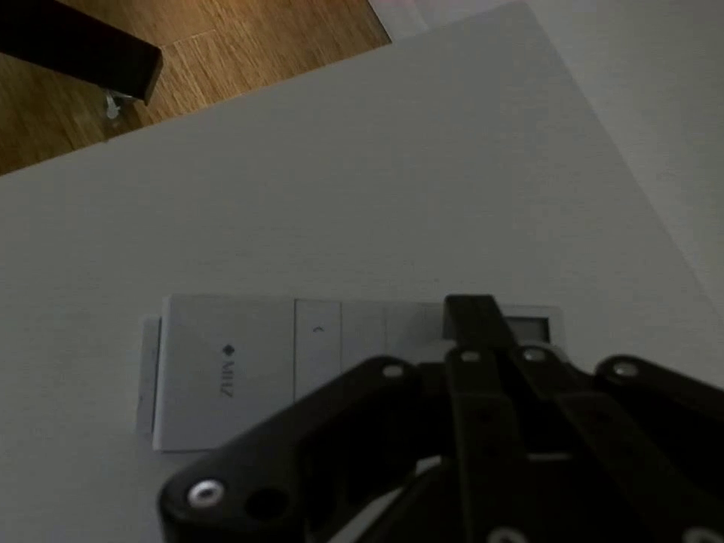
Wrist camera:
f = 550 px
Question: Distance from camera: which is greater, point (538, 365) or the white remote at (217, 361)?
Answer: The white remote at (217, 361) is further away.

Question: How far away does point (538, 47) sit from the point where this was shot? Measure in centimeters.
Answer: 23.0 cm from the camera.

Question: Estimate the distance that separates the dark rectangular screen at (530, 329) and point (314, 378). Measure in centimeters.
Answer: Straight line: 7.4 cm.

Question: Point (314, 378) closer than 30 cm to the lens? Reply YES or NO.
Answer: YES.

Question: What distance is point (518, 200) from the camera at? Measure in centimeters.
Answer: 21.3 cm from the camera.

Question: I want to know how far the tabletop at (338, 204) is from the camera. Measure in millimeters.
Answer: 195 mm.

